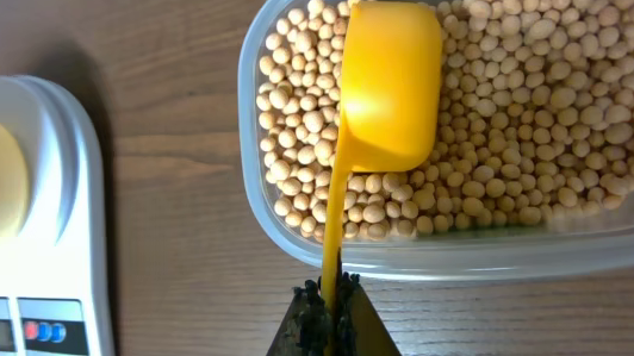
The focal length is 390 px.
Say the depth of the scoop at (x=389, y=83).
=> 4.7 inches
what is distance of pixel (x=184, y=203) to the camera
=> 10.0 inches
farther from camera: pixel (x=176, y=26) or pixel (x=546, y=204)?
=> Pixel (x=176, y=26)
